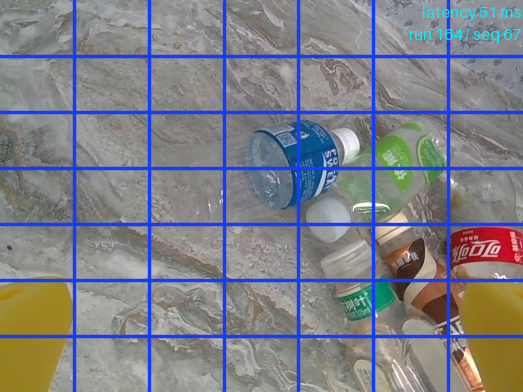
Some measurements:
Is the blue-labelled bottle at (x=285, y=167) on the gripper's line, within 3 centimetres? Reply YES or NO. NO
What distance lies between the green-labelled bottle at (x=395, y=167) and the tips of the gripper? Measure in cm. About 25.5 centimetres
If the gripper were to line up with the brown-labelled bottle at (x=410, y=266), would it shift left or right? Right
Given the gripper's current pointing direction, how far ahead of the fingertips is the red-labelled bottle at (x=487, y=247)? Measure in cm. About 20.3 centimetres
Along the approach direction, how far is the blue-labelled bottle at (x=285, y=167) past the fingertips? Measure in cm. About 17.4 centimetres
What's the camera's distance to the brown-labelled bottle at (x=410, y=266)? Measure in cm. About 31.9 centimetres
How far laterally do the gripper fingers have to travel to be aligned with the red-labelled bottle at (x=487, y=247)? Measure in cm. 19.4 centimetres right
